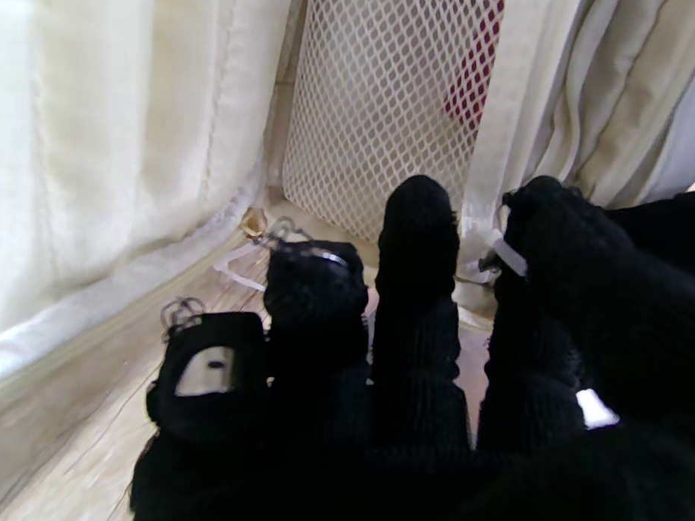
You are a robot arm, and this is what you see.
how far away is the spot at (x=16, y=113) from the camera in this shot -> 9.7 cm
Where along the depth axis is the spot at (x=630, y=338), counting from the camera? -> 5.7 cm
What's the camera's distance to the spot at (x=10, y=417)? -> 14.2 cm
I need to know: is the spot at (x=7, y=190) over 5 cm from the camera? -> yes
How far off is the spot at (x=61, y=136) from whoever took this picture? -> 10.8 cm
